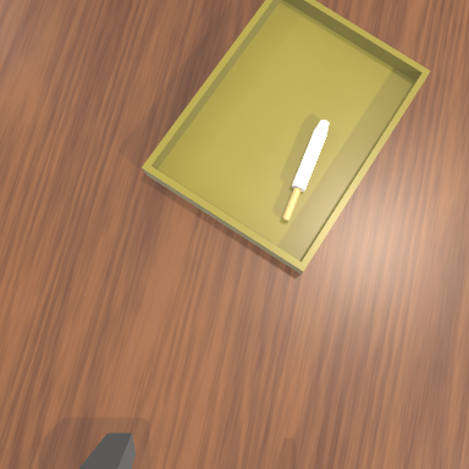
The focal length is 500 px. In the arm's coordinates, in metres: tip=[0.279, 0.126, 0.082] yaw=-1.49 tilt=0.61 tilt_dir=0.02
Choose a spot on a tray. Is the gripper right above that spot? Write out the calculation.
Tray: at (276, 122)
Going straight down, the gripper lands at: (287, 369)
Gap right in the image ~ -0.006 m
Gap up in the image ~ 0.128 m
Image right, in the arm's axes = (cos(yaw), sin(yaw)) = (cos(-1.49), sin(-1.49)) = (0.081, -0.997)
Image up, in the arm's axes = (-sin(yaw), cos(yaw)) = (0.997, 0.081)
Move = gap right * image right + gap up * image up = -0.006 * (0.081, -0.997) + 0.128 * (0.997, 0.081) = (0.127, 0.016) m
Target = tip + move = (0.279, 0.126) + (0.127, 0.016) = (0.406, 0.142) m
Distance to move = sqrt(0.127**2 + 0.016**2) = 0.128 m
Lined up (within 0.02 m)? 0.128 >= 0.02, so no
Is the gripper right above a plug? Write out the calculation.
Plug: at (307, 166)
Going straight down, the gripper lands at: (287, 369)
Gap right in the image ~ 0.010 m
Gap up in the image ~ 0.102 m
Image right, in the arm's axes = (cos(yaw), sin(yaw)) = (cos(-1.49), sin(-1.49)) = (0.081, -0.997)
Image up, in the arm's axes = (-sin(yaw), cos(yaw)) = (0.997, 0.081)
Move = gap right * image right + gap up * image up = 0.010 * (0.081, -0.997) + 0.102 * (0.997, 0.081) = (0.103, -0.002) m
Target = tip + move = (0.279, 0.126) + (0.103, -0.002) = (0.382, 0.124) m
Distance to move = sqrt(0.103**2 + (-0.002)**2) = 0.103 m
Lined up (within 0.02 m)? 0.103 >= 0.02, so no
